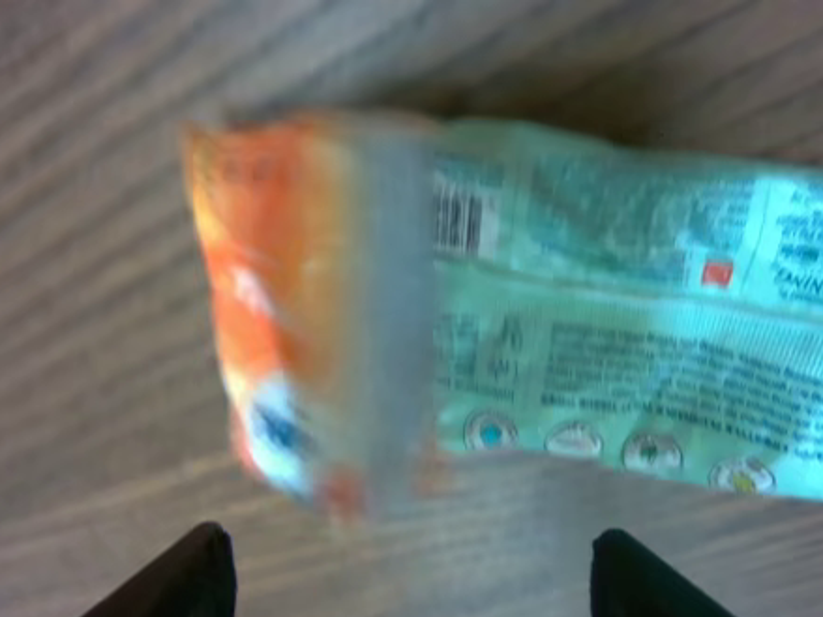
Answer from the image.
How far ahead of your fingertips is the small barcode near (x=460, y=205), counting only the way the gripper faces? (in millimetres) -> 44 millimetres or so.
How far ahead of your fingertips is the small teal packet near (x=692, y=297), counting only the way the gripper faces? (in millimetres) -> 38 millimetres or so.
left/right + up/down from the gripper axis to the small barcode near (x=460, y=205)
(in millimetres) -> It's 6 millimetres right and 45 millimetres up.
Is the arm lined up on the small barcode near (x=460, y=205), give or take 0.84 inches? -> no
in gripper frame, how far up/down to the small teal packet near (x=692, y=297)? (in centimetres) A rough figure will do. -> It's 3 centimetres up.
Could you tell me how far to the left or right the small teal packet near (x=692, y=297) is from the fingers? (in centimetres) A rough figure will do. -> Roughly 5 centimetres right.
